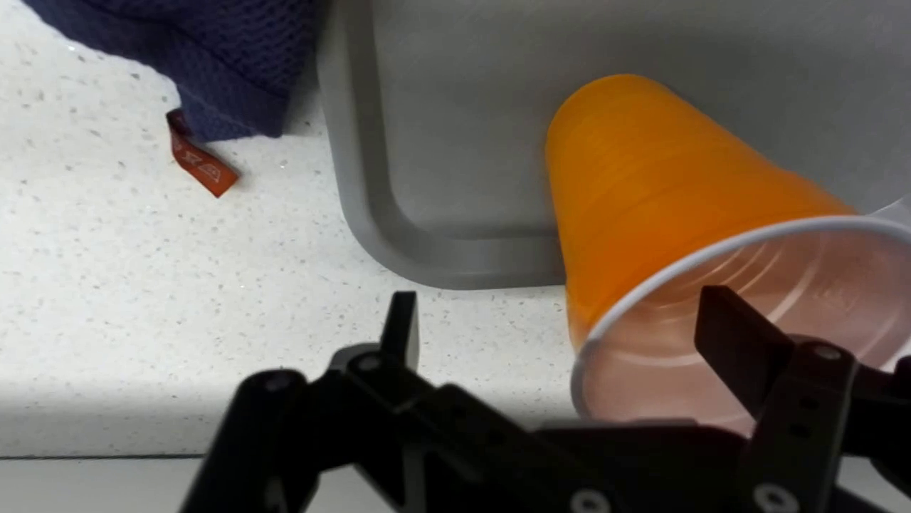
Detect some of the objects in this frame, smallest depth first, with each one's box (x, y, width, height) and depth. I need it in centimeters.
orange plastic cup: [546, 75, 309, 276]; 14.3 cm
dark blue cloth: [24, 0, 292, 141]; 16.4 cm
gray tray: [317, 0, 594, 289]; 21.1 cm

